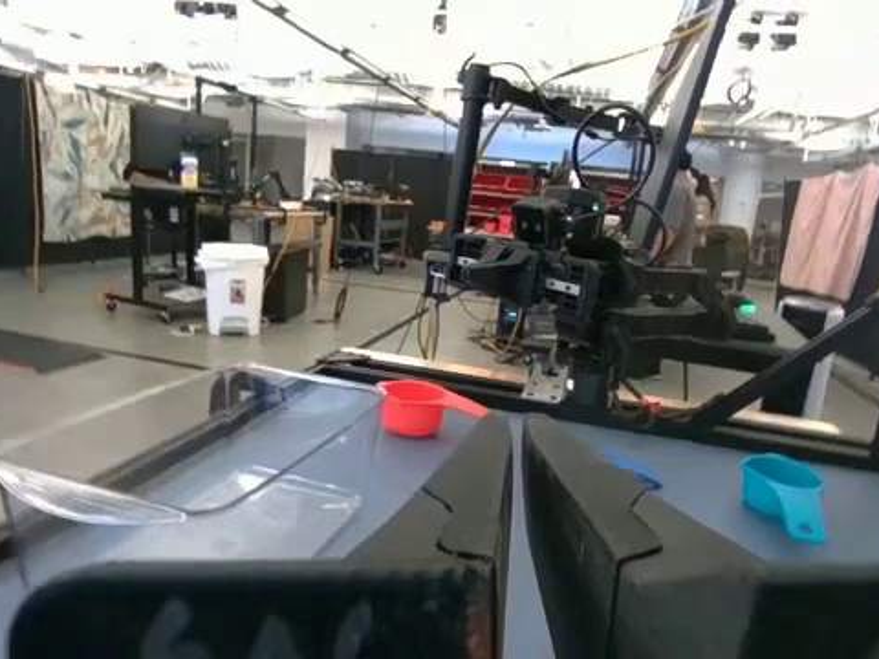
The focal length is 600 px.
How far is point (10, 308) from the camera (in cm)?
437.4
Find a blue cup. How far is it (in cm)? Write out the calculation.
Location: (773, 500)
Opposite edges: (743, 500), (818, 497)
Size in the image = √((818 − 743)² + (500 − 497)²) = 75 px
Physical size ≈ 7.1 cm
Distance = focal length × physical size / size in the image = 600 × 7.1 / 75 = 56.8 cm
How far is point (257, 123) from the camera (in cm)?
546.1
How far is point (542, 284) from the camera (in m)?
0.652
